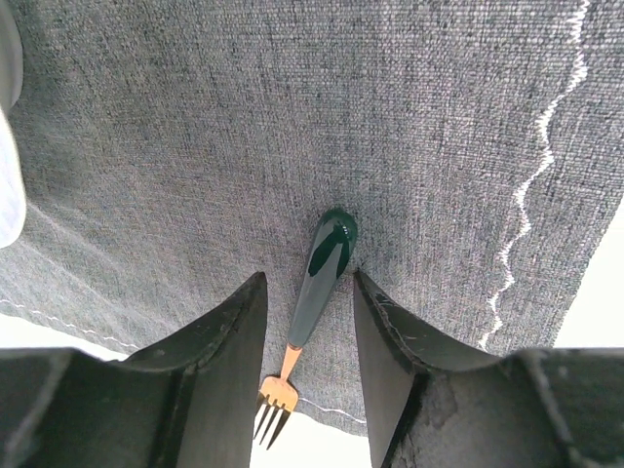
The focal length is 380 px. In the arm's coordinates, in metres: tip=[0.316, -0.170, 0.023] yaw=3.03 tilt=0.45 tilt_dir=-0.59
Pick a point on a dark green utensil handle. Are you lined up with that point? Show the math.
Dark green utensil handle: at (336, 229)
Spot straight below the gripper: (310, 279)
Gap right in the image ≈ 0.009 m
Gap up in the image ≈ 0.026 m
Image right, in the arm's axes = (cos(yaw), sin(yaw)) = (cos(3.03), sin(3.03)) = (-0.994, 0.111)
Image up, in the arm's axes = (-sin(yaw), cos(yaw)) = (-0.111, -0.994)
Move = gap right · image right + gap up · image up = 0.009 · (-0.994, 0.111) + 0.026 · (-0.111, -0.994) = (-0.012, -0.025) m
Target = tip + move = (0.316, -0.170) + (-0.012, -0.025) = (0.304, -0.195) m
Length of the move = √((-0.012)² + (-0.025)²) = 0.028 m
Lined up (within 0.02 m)? 0.028 ≥ 0.02, so no
